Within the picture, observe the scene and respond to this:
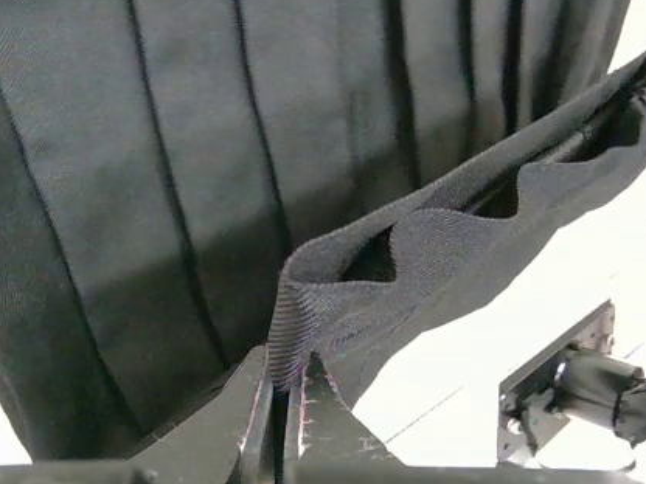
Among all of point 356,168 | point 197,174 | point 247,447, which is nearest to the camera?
point 247,447

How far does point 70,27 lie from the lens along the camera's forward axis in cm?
21.0

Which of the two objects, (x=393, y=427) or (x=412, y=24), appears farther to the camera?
(x=393, y=427)

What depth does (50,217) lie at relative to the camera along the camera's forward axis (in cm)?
21.5

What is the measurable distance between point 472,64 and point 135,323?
0.23 metres

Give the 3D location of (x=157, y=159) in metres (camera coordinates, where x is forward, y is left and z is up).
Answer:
(0.240, 0.065, 0.032)

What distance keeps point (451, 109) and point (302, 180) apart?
0.11 metres

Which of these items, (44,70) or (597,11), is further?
(597,11)

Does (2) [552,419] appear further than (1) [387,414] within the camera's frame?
Yes

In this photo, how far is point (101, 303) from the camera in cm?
23.2

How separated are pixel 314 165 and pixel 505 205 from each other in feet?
0.29

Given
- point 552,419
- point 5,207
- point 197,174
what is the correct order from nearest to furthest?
point 5,207 < point 197,174 < point 552,419

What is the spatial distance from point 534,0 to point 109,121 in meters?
0.27

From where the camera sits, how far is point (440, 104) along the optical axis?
34.0cm

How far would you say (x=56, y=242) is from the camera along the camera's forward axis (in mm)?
219

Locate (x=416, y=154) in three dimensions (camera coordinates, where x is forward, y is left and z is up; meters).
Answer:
(0.333, -0.050, 0.046)

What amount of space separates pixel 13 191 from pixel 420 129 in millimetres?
206

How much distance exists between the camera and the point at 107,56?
0.22 m

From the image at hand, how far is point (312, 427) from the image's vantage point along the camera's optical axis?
0.09 metres

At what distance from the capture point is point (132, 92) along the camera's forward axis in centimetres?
22.9

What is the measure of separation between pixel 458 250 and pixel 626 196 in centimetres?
41.2

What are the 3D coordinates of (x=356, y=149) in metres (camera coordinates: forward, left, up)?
(0.307, -0.016, 0.045)

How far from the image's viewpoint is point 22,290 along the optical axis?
21.1cm
